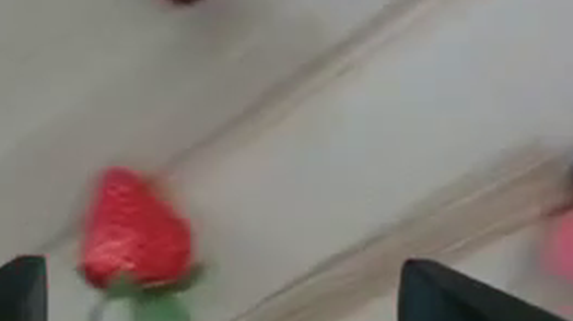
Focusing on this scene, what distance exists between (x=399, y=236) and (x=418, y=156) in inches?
1.06

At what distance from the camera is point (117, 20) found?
19.1 cm

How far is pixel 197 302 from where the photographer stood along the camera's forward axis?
225 mm

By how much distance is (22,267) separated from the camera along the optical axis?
9.6 cm

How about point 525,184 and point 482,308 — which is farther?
point 525,184

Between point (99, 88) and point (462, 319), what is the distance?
0.13m

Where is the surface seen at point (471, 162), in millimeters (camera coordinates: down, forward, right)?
(1, 228, 55)

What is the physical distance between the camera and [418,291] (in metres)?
0.10

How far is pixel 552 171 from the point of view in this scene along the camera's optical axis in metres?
0.23

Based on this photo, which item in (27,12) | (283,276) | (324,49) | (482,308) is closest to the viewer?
(482,308)

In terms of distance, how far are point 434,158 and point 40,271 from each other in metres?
0.15

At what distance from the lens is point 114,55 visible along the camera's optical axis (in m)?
0.19

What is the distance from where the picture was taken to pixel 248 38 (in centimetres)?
20.1

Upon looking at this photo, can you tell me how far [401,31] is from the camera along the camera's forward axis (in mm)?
210

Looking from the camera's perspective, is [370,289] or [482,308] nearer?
[482,308]

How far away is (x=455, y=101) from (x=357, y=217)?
0.148 feet

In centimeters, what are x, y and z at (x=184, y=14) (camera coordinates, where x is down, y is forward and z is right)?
(-4.1, 19.4, -2.9)

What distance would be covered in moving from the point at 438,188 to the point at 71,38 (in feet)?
0.39

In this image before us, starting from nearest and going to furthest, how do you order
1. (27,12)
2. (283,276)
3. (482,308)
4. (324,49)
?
(482,308) < (27,12) < (324,49) < (283,276)

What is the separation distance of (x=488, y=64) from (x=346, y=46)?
4.3 cm

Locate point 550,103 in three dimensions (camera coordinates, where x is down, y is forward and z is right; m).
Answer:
(-0.017, 0.227, 0.077)

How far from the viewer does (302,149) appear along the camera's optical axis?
215 millimetres

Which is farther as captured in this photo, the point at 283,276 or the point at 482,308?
the point at 283,276
